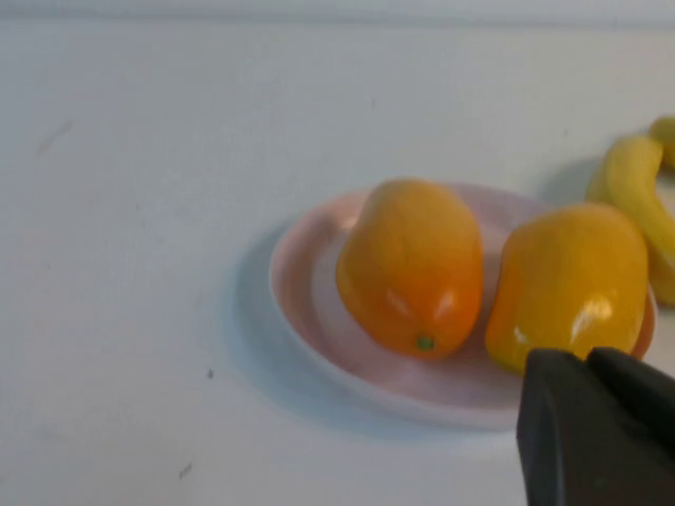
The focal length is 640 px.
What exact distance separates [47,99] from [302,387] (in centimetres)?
37.7

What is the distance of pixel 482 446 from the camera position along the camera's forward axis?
0.262 metres

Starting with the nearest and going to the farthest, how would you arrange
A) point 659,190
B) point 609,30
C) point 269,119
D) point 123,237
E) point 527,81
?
point 123,237 → point 659,190 → point 269,119 → point 527,81 → point 609,30

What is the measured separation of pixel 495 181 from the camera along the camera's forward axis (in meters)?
0.444

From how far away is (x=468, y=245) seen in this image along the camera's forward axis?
283 mm

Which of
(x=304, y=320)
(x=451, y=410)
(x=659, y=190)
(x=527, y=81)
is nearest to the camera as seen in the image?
(x=451, y=410)

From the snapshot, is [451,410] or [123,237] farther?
[123,237]

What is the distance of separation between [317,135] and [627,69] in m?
0.347

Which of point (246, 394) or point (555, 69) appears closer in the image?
point (246, 394)

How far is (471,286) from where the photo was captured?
0.269m

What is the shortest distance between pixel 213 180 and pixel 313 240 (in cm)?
10.4

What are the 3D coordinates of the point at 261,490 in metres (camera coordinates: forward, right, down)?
(0.242, -0.027, 0.084)

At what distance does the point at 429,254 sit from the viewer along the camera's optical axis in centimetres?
26.8

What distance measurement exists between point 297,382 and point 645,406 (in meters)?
0.211

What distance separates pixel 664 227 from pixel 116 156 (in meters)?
0.349

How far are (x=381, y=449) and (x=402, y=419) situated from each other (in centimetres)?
1.9

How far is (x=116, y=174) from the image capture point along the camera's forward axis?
16.98 inches

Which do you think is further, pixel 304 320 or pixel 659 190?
pixel 659 190

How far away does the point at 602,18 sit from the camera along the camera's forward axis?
726 millimetres

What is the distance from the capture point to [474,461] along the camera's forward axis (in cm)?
25.6

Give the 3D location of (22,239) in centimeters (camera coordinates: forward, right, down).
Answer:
(36.7, -17.7, -1.6)

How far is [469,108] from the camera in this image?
54.6cm

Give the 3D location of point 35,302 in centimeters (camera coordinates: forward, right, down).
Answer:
(32.4, -15.0, 1.7)
